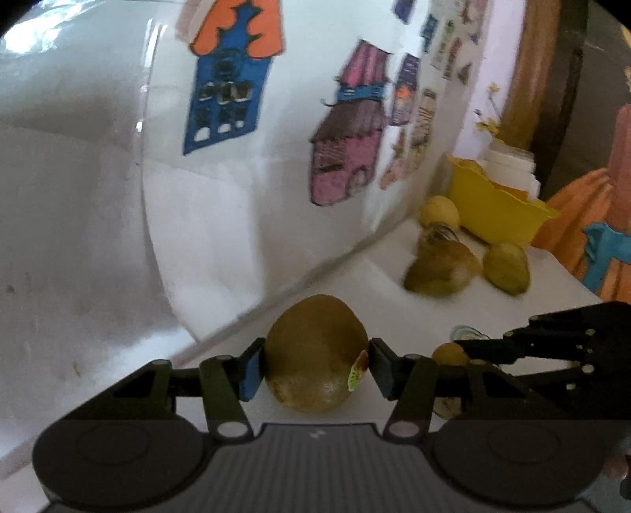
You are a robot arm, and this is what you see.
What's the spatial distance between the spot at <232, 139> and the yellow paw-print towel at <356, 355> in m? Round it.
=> Not in this picture
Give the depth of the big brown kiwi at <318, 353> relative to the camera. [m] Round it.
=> 0.13 meters
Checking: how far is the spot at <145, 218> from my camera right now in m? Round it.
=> 0.10 meters
